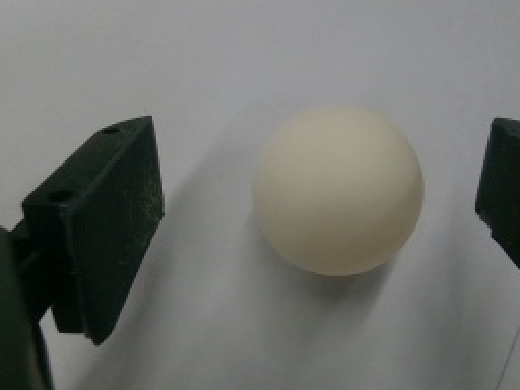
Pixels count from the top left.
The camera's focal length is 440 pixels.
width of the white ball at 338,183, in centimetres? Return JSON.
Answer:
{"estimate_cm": 3.7}
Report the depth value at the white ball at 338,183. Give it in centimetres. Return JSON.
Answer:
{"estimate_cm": 8.7}
